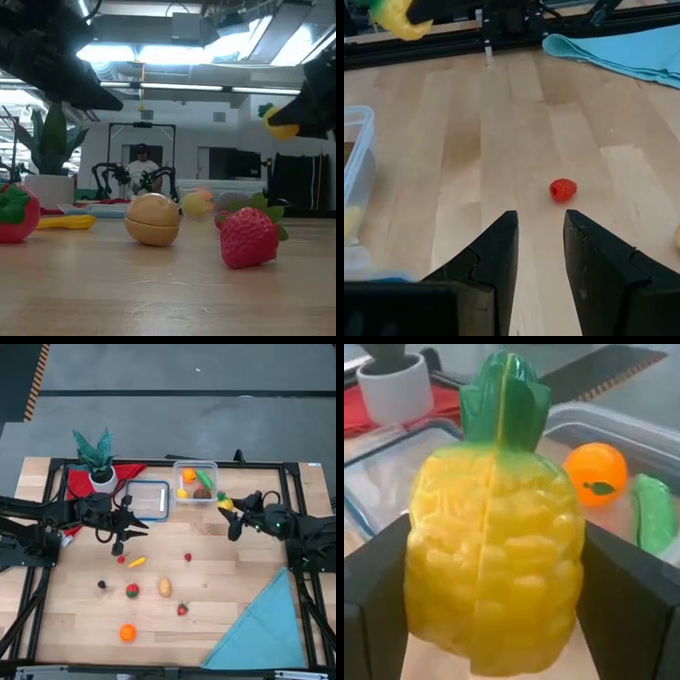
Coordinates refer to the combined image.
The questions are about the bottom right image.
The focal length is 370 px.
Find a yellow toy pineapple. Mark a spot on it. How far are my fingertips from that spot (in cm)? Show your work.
Where the fingertips would meet: pixel (494, 537), depth ≈ 10.9 cm
Yellow toy pineapple: pixel (493, 554), depth ≈ 7.8 cm
Ahead = object depth − fingertip depth = 7.8 − 10.9 = -3.1 cm
Right of the fingertips ≈ -0.3 cm
Down from the fingertips ≈ -0.2 cm
Total distance = √(ahead² + right² + down²) = √((-3.1)² + (-0.3)² + (-0.2)²) = 3.1 cm
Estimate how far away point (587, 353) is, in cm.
296.9
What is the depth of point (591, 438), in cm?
35.1
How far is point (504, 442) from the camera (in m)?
0.093
